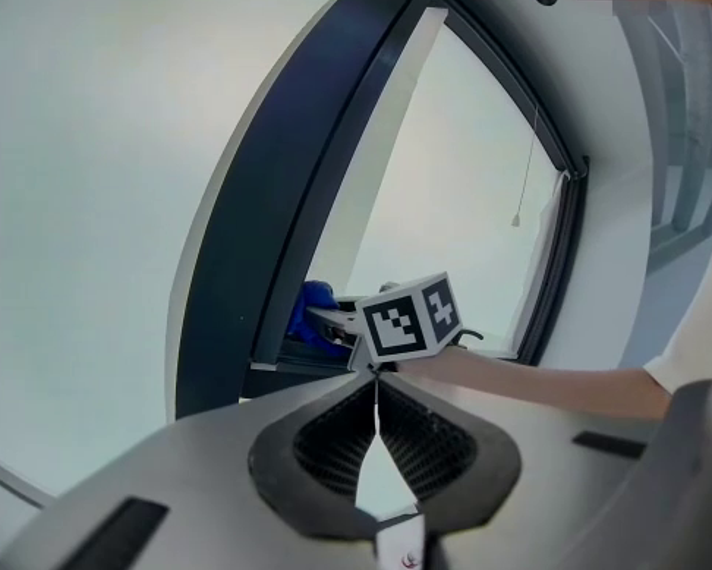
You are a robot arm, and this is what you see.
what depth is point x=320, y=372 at 31 centimetres
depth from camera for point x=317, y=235 25 centimetres
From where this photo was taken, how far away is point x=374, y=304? 20 centimetres
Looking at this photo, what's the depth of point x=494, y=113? 41 centimetres
